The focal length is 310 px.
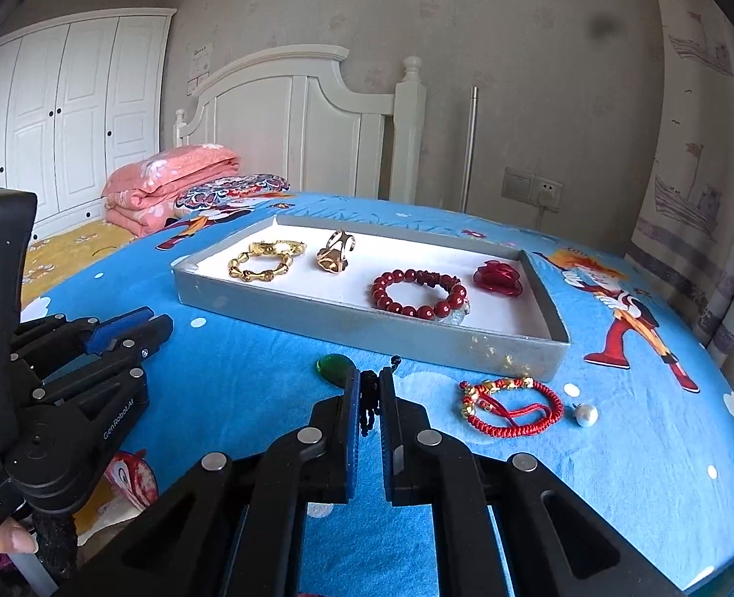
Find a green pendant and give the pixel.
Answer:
[335,368]

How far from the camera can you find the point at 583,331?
0.23 metres

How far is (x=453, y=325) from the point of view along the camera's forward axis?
168 millimetres

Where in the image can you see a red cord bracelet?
[513, 404]

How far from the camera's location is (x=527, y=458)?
0.06m

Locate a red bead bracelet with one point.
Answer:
[419,295]

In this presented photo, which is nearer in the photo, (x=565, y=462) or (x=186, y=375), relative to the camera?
(x=565, y=462)

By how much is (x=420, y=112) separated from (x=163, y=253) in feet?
2.60

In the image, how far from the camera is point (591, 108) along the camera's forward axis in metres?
0.54

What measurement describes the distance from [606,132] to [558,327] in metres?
0.80

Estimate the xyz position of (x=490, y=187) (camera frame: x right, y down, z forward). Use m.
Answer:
(0.359, -0.326, 0.800)

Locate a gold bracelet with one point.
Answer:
(263,263)

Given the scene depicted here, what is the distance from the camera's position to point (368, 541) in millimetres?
90

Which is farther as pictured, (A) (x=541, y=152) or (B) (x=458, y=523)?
(A) (x=541, y=152)

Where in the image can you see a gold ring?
(336,253)

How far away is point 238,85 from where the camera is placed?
104.4 centimetres

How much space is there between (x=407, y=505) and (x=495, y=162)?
2.960ft

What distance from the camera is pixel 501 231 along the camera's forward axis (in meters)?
0.48

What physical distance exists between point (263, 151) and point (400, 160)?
63.7cm

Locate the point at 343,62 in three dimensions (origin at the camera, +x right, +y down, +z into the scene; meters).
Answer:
(-0.084, -0.838, 0.845)

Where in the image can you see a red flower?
(499,278)

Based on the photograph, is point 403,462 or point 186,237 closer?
point 403,462

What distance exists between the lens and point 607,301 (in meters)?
0.28
